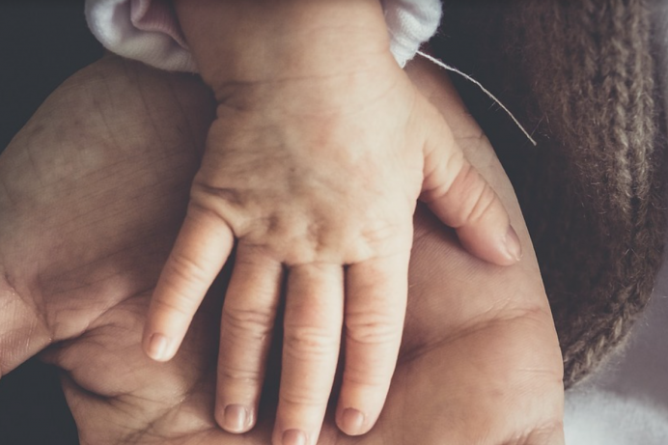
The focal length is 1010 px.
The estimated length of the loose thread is 2.6 cm.
